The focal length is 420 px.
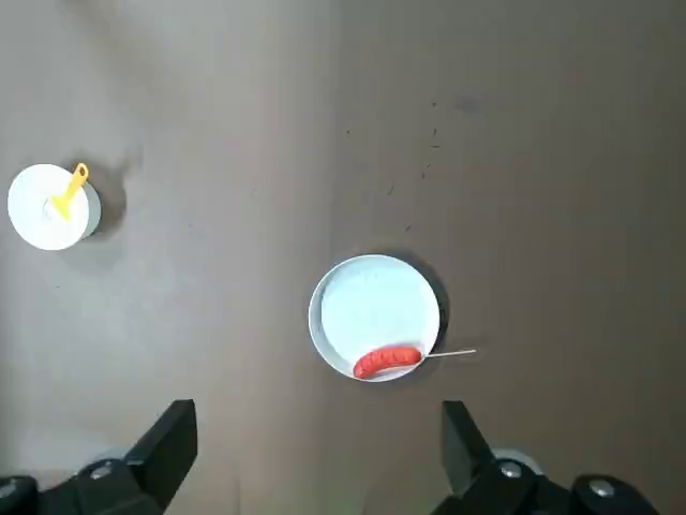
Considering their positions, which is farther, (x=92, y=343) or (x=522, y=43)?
(x=92, y=343)

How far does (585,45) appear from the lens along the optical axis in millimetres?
535

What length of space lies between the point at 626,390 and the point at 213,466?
629 millimetres

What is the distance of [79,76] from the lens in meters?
0.593

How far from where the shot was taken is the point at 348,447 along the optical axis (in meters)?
0.632

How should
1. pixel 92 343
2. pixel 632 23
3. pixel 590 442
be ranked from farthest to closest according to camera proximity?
pixel 92 343
pixel 590 442
pixel 632 23

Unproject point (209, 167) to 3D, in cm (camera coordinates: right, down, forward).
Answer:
(-19.4, -13.1, 59.4)

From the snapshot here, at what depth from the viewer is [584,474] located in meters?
0.606

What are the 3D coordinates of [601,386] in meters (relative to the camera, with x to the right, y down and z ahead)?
(0.368, 0.182, 0.589)

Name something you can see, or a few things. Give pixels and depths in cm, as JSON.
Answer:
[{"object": "plate", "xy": [374, 307], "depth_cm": 59.7}]

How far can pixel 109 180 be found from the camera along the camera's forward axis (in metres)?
0.609

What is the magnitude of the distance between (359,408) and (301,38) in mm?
534

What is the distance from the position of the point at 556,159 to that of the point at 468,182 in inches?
4.71

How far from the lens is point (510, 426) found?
1.991ft

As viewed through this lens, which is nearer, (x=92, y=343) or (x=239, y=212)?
(x=239, y=212)

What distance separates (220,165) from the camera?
593 mm

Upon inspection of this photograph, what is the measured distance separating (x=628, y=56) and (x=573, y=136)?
0.385 ft

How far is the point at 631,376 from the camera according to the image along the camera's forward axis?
1.914 ft
